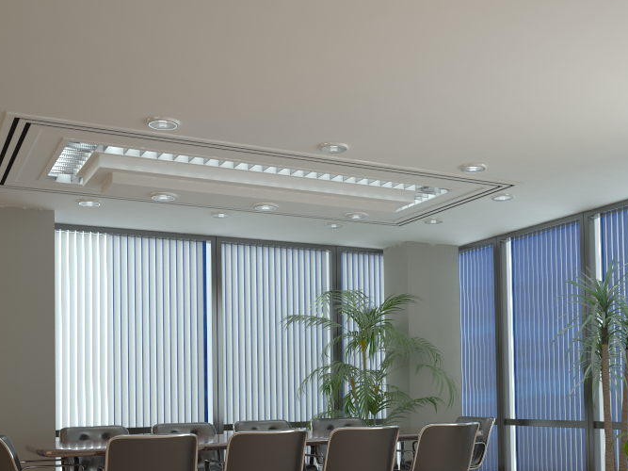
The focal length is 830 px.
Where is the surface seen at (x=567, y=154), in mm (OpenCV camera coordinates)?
(2066, -662, 6836)

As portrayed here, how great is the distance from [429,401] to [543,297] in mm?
1830

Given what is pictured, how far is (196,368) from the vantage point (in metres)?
9.91

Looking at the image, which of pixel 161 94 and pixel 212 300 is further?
pixel 212 300

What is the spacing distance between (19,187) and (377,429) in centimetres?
394

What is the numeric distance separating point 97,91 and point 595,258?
5612 mm

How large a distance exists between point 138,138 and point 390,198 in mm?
2556

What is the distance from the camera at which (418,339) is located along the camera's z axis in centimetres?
1014

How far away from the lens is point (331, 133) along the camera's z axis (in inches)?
249

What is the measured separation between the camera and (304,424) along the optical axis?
1027 centimetres

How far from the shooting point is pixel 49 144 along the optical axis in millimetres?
6609

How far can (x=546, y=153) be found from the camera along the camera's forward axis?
681cm

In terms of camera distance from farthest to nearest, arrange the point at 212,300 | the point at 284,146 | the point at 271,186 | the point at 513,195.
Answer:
the point at 212,300, the point at 513,195, the point at 271,186, the point at 284,146

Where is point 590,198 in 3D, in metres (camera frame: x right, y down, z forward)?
(2.78, -0.38, 8.35)

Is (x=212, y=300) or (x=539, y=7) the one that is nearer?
(x=539, y=7)

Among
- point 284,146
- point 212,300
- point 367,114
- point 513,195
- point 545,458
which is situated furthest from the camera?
point 212,300

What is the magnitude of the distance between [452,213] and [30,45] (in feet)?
17.1

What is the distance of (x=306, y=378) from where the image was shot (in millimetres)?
9638

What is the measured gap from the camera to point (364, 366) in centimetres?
983

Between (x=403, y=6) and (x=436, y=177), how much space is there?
3.31m

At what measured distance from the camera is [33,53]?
494 cm

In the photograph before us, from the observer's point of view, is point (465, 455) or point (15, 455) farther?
point (465, 455)

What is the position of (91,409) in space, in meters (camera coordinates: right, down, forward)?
(-2.50, 1.95, 9.34)
